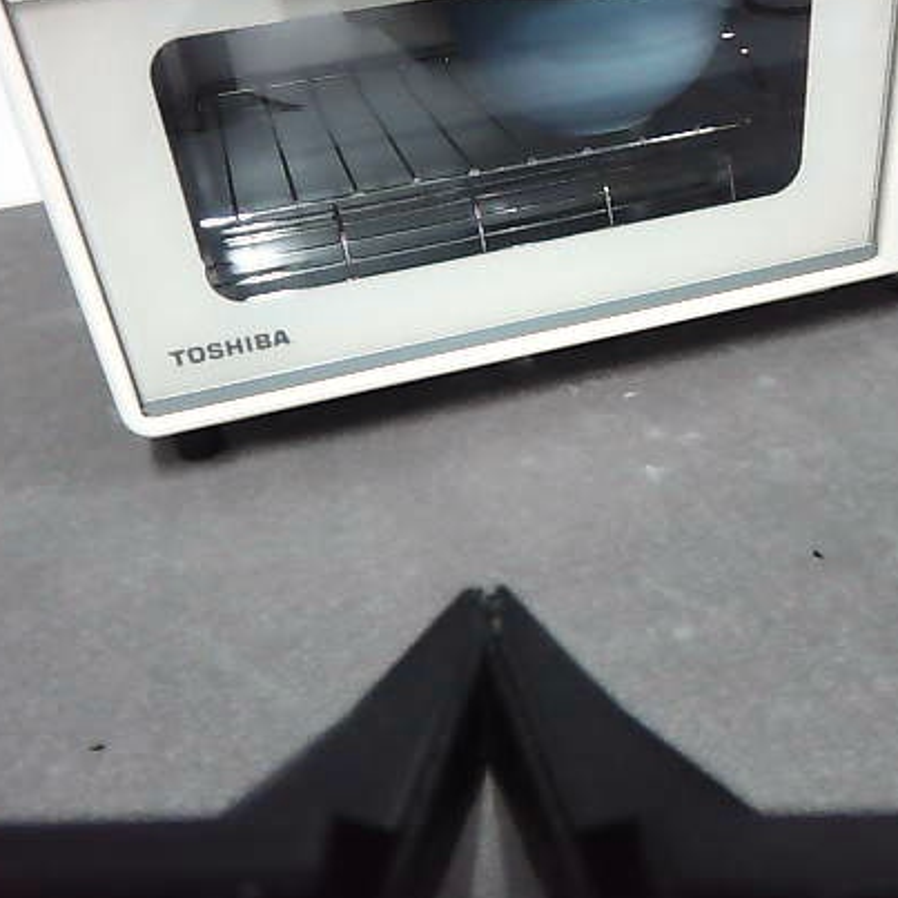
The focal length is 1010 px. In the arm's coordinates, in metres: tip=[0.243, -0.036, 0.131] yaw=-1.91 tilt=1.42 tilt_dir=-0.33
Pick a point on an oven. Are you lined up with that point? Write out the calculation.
Oven: pixel (489, 123)
Spot straight below the gripper: below the image
Offset right in the image ≈ 0.002 m
Offset up in the image ≈ 0.261 m
Image right, in the arm's axes = (cos(yaw), sin(yaw)) = (cos(-1.91), sin(-1.91)) = (-0.333, -0.943)
Image up, in the arm's axes = (-sin(yaw), cos(yaw)) = (0.943, -0.333)
Move = offset right × image right + offset up × image up = 0.002 × (-0.333, -0.943) + 0.261 × (0.943, -0.333) = (0.245, -0.089) m
Target = tip + move = (0.243, -0.036) + (0.245, -0.089) = (0.488, -0.125) m
Length of the move = √(0.245² + (-0.089)²) = 0.261 m
Lined up (within 0.02 m)? 0.261 ≥ 0.02, so no
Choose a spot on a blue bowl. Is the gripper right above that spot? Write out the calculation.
Blue bowl: pixel (584, 43)
Spot straight below the gripper: below the image
Offset right in the image ≈ 0.037 m
Offset up in the image ≈ 0.267 m
Image right, in the arm's axes = (cos(yaw), sin(yaw)) = (cos(-1.91), sin(-1.91)) = (-0.333, -0.943)
Image up, in the arm's axes = (-sin(yaw), cos(yaw)) = (0.943, -0.333)
Move = offset right × image right + offset up × image up = 0.037 × (-0.333, -0.943) + 0.267 × (0.943, -0.333) = (0.239, -0.124) m
Target = tip + move = (0.243, -0.036) + (0.239, -0.124) = (0.482, -0.160) m
Length of the move = √(0.239² + (-0.124)²) = 0.269 m
Lined up (within 0.02 m)? 0.269 ≥ 0.02, so no
